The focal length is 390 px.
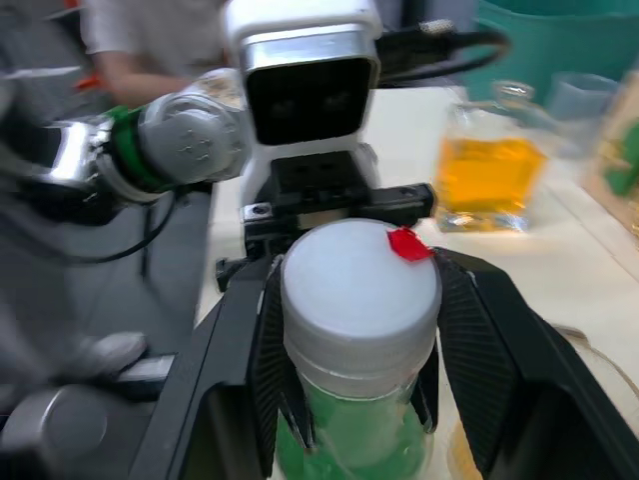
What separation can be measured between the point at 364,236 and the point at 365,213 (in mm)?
51

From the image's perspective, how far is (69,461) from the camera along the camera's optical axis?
0.333 m

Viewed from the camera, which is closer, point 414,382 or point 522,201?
point 414,382

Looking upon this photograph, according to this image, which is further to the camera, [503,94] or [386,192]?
[503,94]

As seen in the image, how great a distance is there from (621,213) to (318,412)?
1.466ft

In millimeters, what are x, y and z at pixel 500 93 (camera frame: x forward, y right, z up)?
(339, 160, 126)

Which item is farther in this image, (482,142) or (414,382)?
(482,142)

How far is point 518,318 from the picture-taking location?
0.066m

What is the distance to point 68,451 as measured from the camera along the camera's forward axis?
1.101 feet

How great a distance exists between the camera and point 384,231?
11.0 cm

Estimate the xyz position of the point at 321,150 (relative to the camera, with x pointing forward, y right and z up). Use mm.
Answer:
(157, 1, 35)

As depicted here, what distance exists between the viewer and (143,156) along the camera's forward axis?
0.848 feet

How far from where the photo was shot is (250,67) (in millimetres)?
110

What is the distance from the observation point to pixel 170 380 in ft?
0.197

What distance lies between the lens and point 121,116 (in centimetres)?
26.0

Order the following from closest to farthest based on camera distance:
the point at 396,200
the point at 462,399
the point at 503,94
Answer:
the point at 462,399 < the point at 396,200 < the point at 503,94

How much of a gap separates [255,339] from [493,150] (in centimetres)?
34.1

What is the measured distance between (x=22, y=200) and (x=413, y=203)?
0.262 m

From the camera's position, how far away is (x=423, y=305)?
0.083 m

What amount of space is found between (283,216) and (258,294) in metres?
0.073

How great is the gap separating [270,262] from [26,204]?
0.857ft

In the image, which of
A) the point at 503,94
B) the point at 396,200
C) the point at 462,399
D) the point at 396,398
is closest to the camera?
the point at 462,399

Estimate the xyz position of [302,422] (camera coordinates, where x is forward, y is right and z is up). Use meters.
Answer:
(0.111, -0.005, -0.052)
